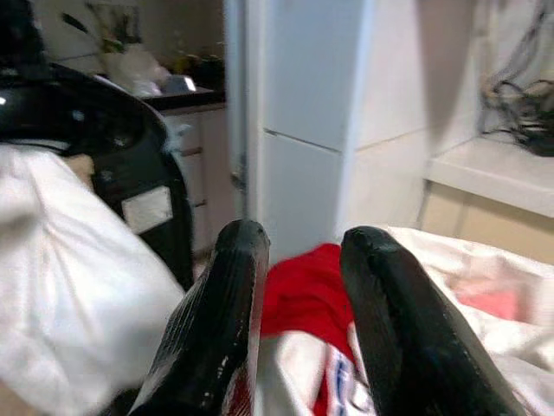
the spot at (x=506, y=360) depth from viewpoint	32.1 cm
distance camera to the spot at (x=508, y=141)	64.8 cm
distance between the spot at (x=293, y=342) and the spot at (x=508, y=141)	59.6 cm
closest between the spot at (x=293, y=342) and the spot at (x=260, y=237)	the spot at (x=260, y=237)
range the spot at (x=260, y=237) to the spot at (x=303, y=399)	21.3 cm
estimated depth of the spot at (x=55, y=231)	32.5 cm
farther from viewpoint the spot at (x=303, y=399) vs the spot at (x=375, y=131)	the spot at (x=375, y=131)
